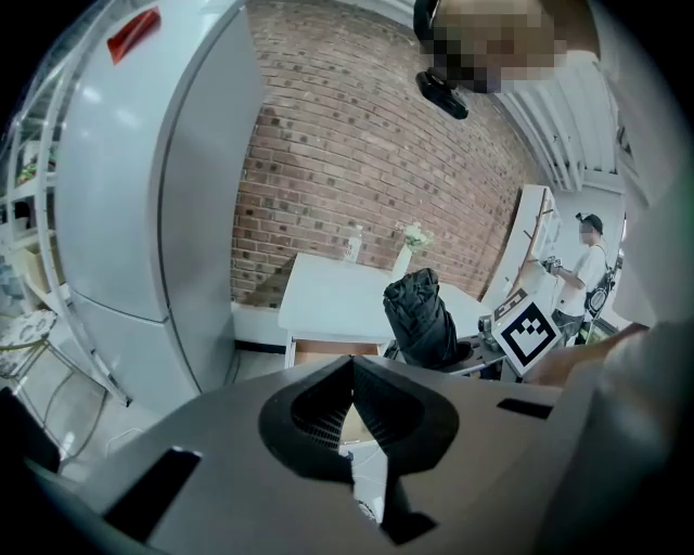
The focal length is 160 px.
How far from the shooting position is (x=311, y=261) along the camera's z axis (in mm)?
788

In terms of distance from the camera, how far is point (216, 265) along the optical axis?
0.57m

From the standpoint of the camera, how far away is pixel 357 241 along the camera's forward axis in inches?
31.20

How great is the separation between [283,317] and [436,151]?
46.67 inches

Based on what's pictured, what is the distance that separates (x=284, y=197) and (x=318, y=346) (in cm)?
69.4

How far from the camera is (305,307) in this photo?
1.402 feet

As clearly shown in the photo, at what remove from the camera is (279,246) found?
2.720ft

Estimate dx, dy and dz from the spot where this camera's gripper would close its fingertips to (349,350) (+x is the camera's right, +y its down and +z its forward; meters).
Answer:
(0.001, 0.218, 0.451)

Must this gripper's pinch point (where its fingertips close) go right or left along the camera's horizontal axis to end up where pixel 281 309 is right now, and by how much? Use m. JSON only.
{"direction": "left", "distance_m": 0.170}

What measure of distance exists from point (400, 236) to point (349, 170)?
48.2 centimetres

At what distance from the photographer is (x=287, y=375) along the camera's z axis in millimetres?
72

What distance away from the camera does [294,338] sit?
0.44 meters

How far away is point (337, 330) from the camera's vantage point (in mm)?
387

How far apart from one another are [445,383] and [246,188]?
944mm

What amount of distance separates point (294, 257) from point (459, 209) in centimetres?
114.2

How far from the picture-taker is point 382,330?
1.440 ft

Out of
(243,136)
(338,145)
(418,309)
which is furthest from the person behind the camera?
(338,145)

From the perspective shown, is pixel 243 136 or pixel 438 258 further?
pixel 438 258

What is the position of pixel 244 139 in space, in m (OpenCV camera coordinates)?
(-0.420, -0.558, 0.493)

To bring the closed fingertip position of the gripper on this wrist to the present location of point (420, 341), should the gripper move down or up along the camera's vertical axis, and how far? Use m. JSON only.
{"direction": "down", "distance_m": 0.031}

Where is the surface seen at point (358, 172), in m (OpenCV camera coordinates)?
(0.058, -0.531, 0.772)

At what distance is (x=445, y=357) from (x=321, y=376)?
19.4 centimetres

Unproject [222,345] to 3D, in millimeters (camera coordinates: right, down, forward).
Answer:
(-651, 368, 704)

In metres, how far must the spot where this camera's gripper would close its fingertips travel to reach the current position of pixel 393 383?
0.05

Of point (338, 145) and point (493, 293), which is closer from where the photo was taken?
point (338, 145)

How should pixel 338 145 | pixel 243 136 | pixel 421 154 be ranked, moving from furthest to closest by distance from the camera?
1. pixel 421 154
2. pixel 338 145
3. pixel 243 136

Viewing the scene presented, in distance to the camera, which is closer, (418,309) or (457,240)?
(418,309)
